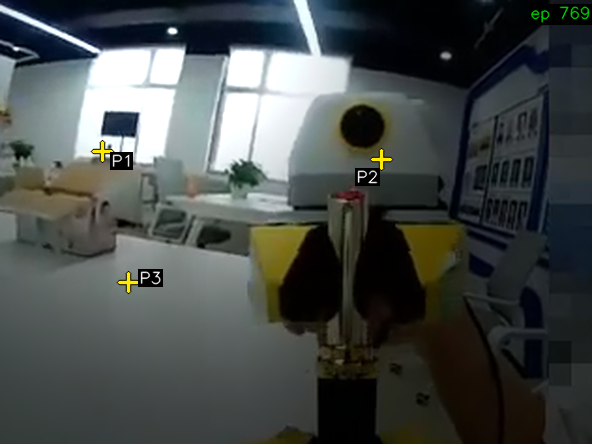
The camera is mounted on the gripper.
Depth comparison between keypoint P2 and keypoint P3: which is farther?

Keypoint P3.

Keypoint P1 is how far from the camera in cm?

503 cm.

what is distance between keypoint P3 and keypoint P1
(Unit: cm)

514 cm.

